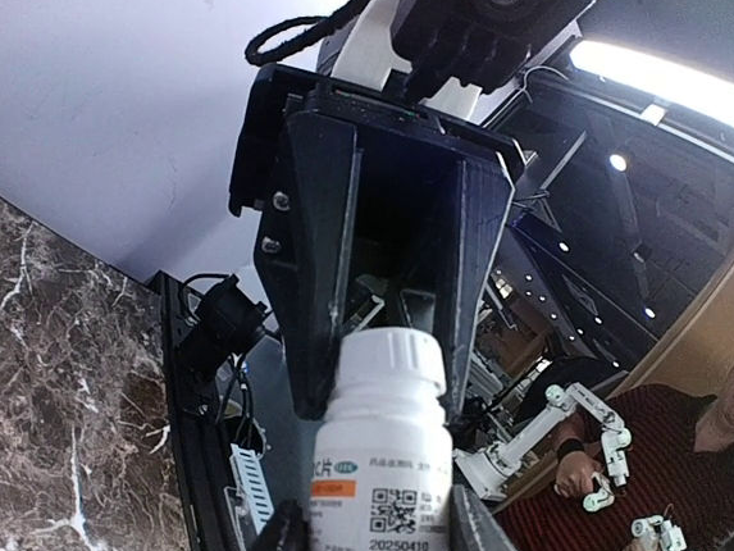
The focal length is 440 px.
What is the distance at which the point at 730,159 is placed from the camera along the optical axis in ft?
1.398

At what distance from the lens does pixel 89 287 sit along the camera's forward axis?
506mm

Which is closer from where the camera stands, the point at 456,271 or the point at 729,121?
the point at 456,271

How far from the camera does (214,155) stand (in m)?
0.642

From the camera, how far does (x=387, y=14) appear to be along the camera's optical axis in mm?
121

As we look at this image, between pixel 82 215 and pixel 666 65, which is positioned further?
pixel 82 215

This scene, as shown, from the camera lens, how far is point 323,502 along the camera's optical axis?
8.3 centimetres

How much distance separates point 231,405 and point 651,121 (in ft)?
2.411

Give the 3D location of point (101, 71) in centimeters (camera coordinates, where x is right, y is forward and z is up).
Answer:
(-37.5, 49.8, 29.0)

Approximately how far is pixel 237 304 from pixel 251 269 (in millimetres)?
266

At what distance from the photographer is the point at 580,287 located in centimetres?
552.7

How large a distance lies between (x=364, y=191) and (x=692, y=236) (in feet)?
13.847

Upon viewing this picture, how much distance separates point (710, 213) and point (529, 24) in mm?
3873

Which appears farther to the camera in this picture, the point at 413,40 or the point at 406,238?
the point at 406,238

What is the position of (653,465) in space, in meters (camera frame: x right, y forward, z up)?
(0.633, 0.763, -0.417)

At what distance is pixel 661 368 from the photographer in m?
2.037

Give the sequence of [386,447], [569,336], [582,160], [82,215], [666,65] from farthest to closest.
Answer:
[569,336]
[582,160]
[82,215]
[666,65]
[386,447]

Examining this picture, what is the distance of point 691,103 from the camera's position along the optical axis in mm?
461

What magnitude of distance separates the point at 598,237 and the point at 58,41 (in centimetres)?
532.8

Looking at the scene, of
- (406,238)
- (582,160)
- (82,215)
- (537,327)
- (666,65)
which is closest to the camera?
(406,238)

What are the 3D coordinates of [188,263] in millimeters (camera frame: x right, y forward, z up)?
(-308, 720, 22)

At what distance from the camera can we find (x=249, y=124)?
0.139 meters

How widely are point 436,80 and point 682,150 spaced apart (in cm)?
58.0
